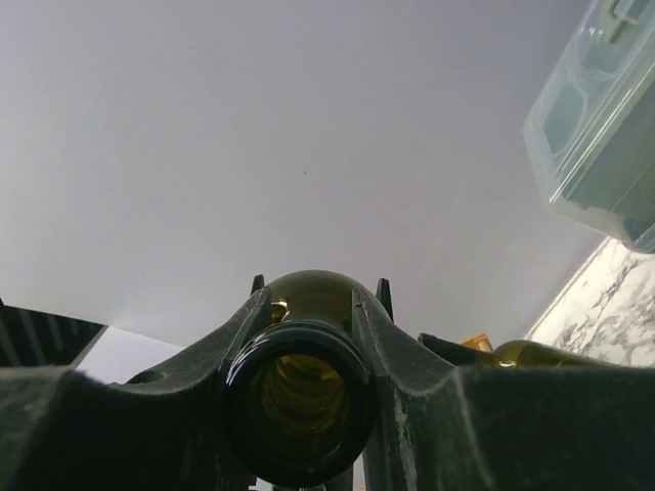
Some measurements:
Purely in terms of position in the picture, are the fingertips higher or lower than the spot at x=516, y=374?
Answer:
higher
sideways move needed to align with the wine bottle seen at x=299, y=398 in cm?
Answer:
0.3 cm left
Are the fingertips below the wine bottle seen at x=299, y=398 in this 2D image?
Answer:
no
